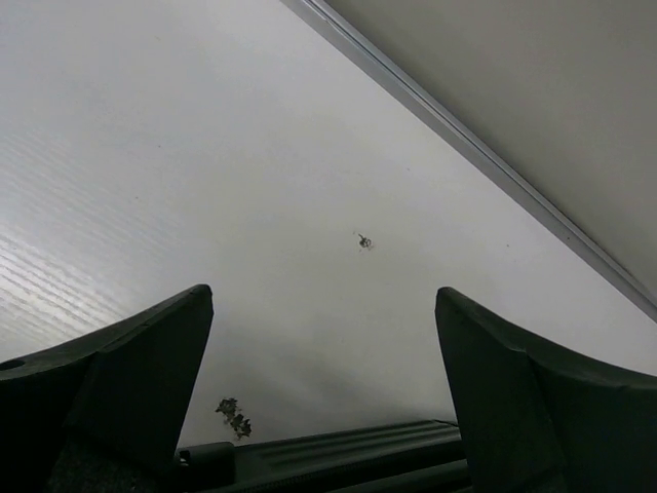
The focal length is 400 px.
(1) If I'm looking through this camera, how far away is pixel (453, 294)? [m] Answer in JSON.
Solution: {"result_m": 0.134}
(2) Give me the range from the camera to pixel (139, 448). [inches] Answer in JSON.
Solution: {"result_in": 3.9}
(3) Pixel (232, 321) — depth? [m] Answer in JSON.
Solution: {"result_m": 0.287}
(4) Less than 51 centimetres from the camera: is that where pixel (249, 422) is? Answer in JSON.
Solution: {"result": true}
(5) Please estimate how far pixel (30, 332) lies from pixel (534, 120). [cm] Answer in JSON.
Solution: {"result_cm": 45.8}
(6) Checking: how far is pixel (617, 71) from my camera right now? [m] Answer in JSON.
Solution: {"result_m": 0.341}
